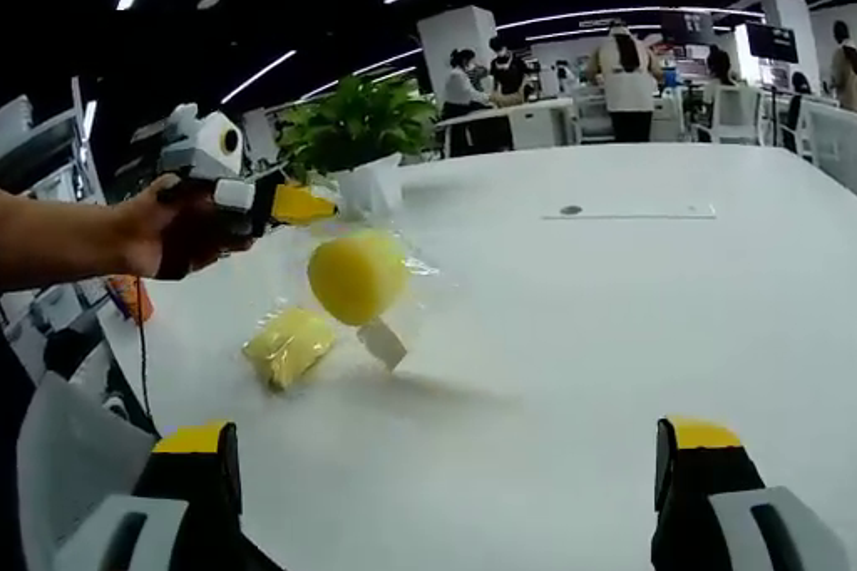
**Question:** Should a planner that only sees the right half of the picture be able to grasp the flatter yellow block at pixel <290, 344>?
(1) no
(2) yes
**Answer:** (1) no

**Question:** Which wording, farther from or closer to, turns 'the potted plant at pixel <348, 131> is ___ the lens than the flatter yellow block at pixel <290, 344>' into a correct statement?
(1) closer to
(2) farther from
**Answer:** (2) farther from

